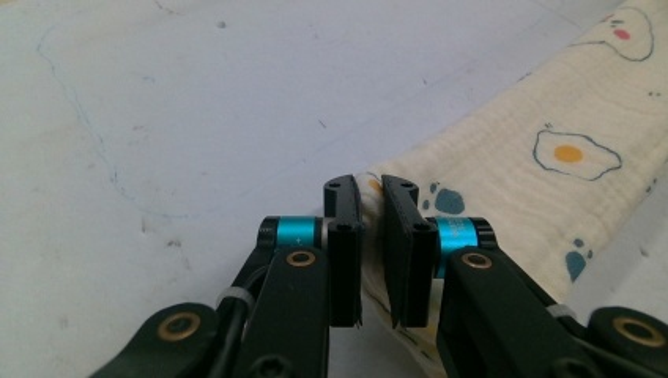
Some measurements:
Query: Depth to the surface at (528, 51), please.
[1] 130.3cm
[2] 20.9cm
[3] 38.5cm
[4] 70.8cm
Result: [2]
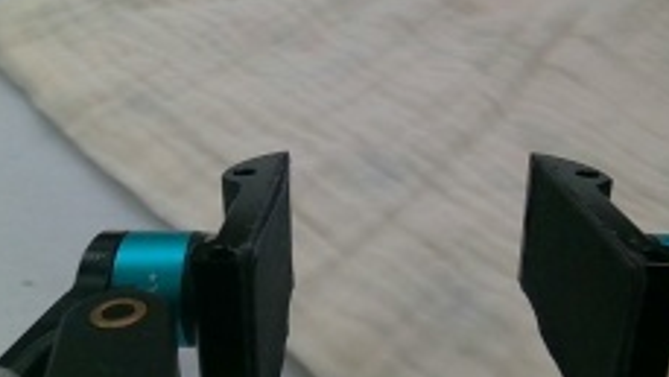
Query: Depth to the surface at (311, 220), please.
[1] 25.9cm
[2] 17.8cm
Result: [2]
